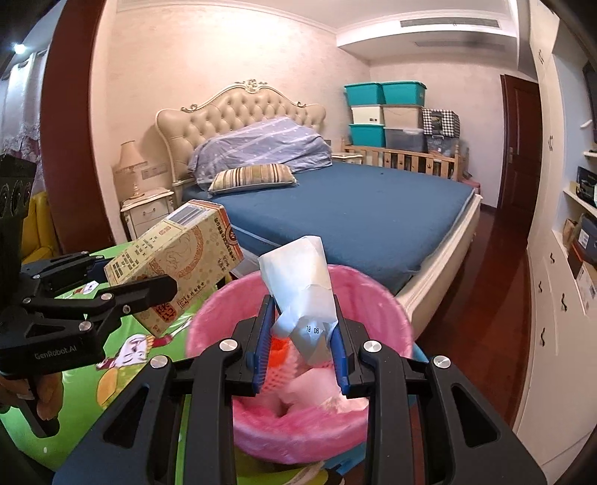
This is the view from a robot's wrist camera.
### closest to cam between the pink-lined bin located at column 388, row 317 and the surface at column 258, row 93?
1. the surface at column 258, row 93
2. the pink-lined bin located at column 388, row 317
2. the pink-lined bin located at column 388, row 317

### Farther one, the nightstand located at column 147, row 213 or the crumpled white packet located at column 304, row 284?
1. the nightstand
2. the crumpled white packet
1. the nightstand

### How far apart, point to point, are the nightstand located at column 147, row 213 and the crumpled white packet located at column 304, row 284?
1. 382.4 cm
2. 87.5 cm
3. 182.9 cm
3. 182.9 cm

